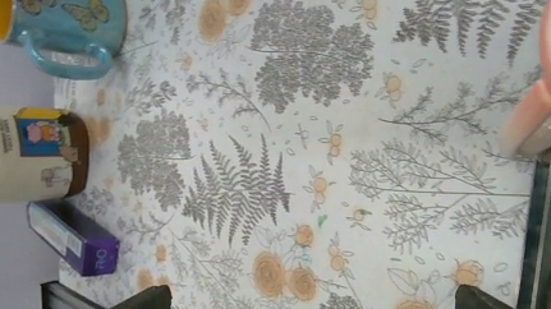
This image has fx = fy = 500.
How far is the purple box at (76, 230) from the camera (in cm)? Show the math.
Actual size ≈ 5.8 cm
Edges: (57, 253), (88, 217)
Size in pixels = √((88 − 57)² + (253 − 217)²) = 48 px
Distance from the camera = focal length × actual size / size in pixels = 500 × 5.8 / 48 = 60.4 cm
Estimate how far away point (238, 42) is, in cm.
43.2
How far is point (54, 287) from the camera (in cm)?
77.4
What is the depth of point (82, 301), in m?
0.706
